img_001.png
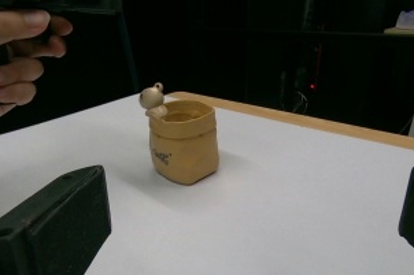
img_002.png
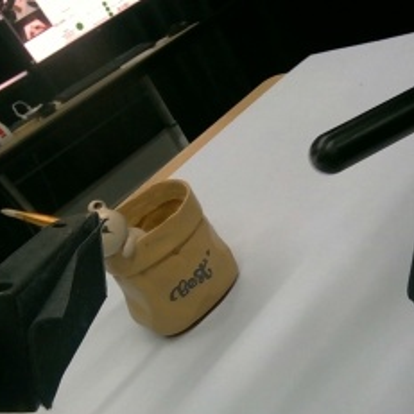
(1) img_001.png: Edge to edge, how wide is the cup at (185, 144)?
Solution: 0.075 m.
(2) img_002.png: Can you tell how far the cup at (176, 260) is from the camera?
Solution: 0.242 m.
